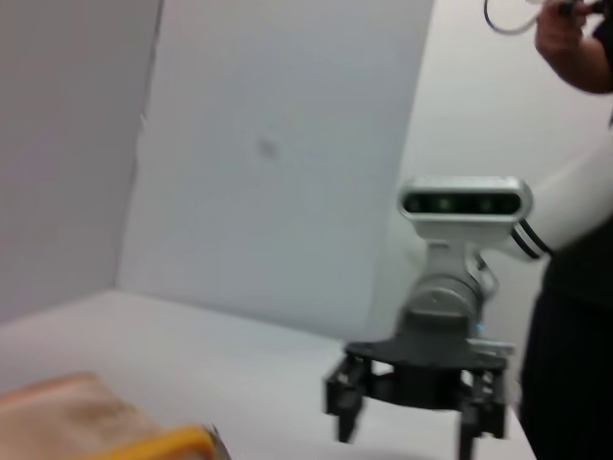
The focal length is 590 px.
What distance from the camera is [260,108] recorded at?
906 millimetres

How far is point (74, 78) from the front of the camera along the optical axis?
28.85 inches

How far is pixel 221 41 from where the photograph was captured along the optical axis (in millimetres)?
905

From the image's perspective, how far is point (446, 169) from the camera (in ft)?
5.585

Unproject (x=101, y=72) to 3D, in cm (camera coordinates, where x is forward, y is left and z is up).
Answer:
(78.8, 27.0, 20.7)

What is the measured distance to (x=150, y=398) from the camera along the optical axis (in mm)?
574

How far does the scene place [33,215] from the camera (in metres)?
0.706

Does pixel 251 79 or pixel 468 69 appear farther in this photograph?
pixel 468 69

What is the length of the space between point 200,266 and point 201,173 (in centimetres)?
14.6

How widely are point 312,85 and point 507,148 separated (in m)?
0.975

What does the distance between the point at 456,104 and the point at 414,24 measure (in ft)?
2.833

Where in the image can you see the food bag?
[104, 436]

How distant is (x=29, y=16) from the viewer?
2.071ft

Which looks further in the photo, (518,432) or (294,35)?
(294,35)

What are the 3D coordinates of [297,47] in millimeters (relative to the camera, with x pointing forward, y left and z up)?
(893, 13, 272)

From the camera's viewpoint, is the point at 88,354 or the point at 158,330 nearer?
the point at 88,354

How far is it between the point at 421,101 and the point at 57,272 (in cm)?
120.1

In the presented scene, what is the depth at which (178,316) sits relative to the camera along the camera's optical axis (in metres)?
0.860

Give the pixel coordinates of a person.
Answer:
(585, 242)
